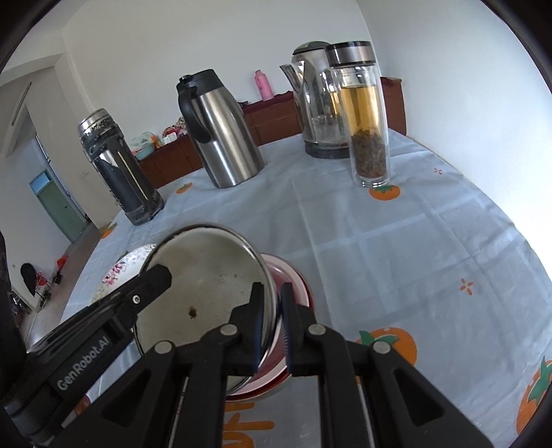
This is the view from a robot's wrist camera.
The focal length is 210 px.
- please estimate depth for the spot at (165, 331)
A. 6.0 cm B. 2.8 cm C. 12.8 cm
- C. 12.8 cm
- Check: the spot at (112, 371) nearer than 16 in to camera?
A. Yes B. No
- A. Yes
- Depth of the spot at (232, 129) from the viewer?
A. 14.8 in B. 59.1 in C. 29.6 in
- A. 14.8 in
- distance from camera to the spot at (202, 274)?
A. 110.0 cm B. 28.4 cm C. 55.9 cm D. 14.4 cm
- D. 14.4 cm
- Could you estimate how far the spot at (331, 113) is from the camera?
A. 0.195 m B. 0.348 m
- B. 0.348 m
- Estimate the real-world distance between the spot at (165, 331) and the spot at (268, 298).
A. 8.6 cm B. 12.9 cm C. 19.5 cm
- A. 8.6 cm
